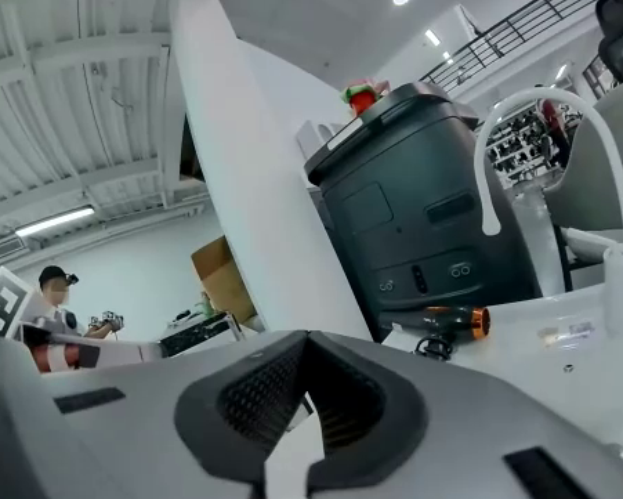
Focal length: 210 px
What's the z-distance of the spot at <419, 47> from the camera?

3.598 meters

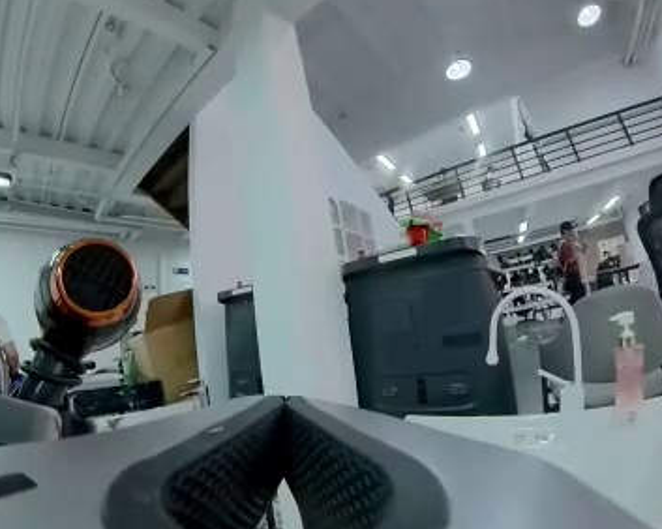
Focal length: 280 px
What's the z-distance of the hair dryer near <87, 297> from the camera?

0.138 meters

